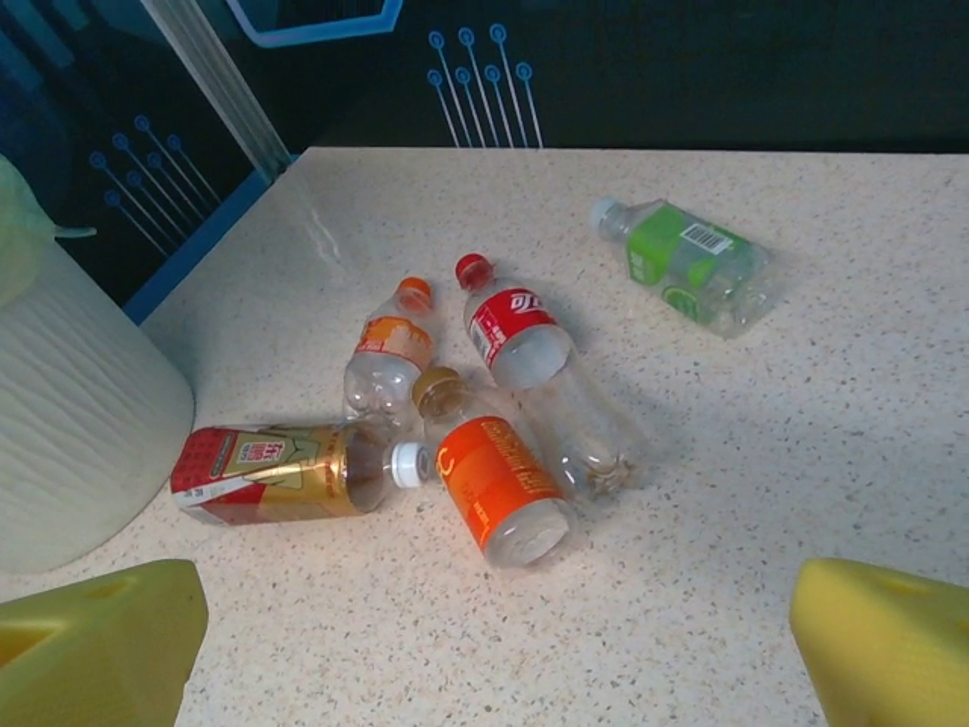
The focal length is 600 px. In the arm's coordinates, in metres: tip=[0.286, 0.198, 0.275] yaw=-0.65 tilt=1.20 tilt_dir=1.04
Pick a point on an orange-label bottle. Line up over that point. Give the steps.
Orange-label bottle: pixel (489, 470)
Where the gripper would land: below the picture
Offset right in the picture: about -0.060 m
Offset up in the picture: about 0.150 m
Picture right, in the arm's axes = (cos(yaw), sin(yaw)) = (cos(-0.65), sin(-0.65)) = (0.796, -0.605)
Picture up, in the arm's axes = (-sin(yaw), cos(yaw)) = (0.605, 0.796)
Move = offset right * picture right + offset up * picture up = -0.060 * (0.796, -0.605) + 0.150 * (0.605, 0.796) = (0.043, 0.156) m
Goal = tip + move = (0.286, 0.198) + (0.043, 0.156) = (0.329, 0.354) m
Distance to move = sqrt(0.043^2 + 0.156^2) = 0.162 m
Lined up already (within 0.02 m)? 0.162 >= 0.02, so no
